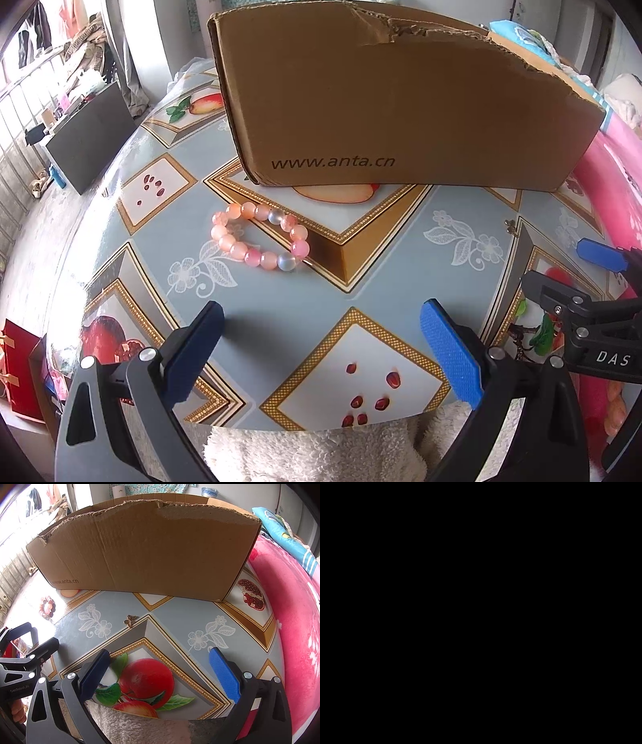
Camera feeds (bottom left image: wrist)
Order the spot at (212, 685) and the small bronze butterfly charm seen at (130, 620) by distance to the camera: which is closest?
the spot at (212, 685)

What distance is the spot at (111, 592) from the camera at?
around 156 mm

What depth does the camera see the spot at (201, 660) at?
around 109 mm

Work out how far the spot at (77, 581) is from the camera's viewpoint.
around 145 mm

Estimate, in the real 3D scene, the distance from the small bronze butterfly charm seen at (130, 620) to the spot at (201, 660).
around 85 mm

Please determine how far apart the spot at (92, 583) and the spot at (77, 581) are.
around 26 mm

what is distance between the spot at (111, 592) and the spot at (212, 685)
around 162 mm

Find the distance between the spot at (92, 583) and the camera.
around 146 mm

